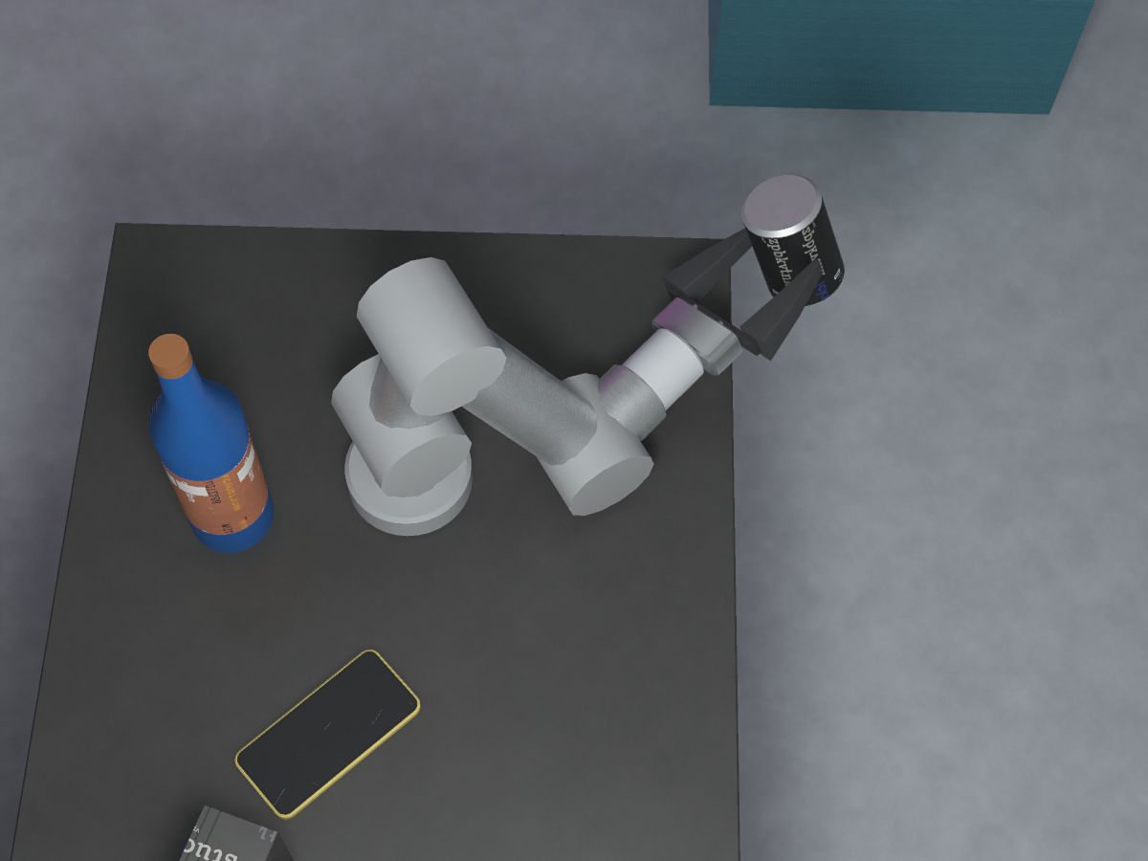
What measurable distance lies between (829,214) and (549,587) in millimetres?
1180

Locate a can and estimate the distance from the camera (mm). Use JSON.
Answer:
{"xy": [792, 234], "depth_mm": 1608}

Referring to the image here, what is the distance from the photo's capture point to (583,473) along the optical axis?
61.50 inches

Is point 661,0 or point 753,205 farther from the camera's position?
point 661,0

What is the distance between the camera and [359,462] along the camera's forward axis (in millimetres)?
1622

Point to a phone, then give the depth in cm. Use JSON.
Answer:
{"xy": [327, 734], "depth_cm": 153.7}

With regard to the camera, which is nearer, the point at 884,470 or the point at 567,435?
the point at 567,435

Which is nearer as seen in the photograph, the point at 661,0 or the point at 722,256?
the point at 722,256

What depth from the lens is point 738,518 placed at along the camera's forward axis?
2406 mm

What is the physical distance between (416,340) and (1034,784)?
120.2 centimetres

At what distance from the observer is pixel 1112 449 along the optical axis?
2458 millimetres

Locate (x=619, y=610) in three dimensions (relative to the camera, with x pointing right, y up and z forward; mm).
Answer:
(40, -159, 1598)

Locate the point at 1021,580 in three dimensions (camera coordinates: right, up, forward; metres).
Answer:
(0.586, -0.196, 2.371)

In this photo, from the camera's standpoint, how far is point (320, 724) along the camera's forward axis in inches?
60.65

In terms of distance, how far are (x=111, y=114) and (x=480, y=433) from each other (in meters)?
1.27

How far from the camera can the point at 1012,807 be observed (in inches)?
87.97

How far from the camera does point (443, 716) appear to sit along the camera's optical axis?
155.4 centimetres

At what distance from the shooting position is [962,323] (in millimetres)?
2544

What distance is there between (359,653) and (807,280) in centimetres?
51.8
